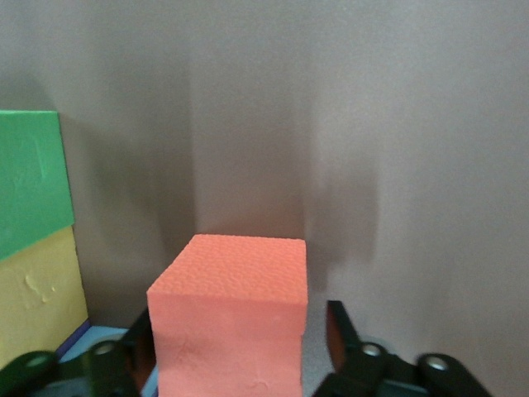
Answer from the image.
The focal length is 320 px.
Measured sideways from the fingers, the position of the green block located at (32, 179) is 10.1 centimeters to the left.
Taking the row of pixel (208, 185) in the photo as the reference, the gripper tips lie below it.
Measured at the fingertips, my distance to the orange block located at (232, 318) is 5.7 centimeters.
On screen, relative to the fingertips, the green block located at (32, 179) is higher.
